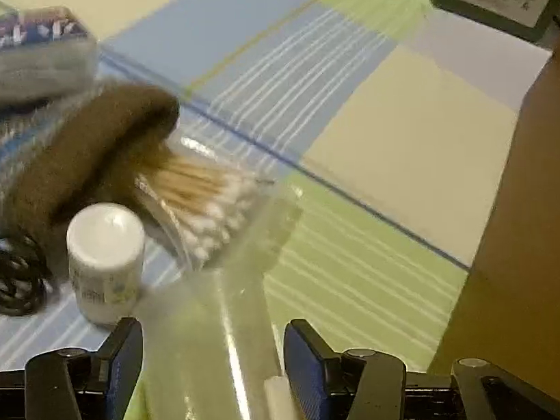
<question>If a pan meant to centre the white bottle near <103, 261> went the right way but far too far, which edge of the view would the white bottle near <103, 261> drift toward, left or right?</question>
<answer>Right.</answer>
<question>Is the white bottle near <103, 261> closer to the image's right edge than to its left edge?</question>
<answer>No.</answer>
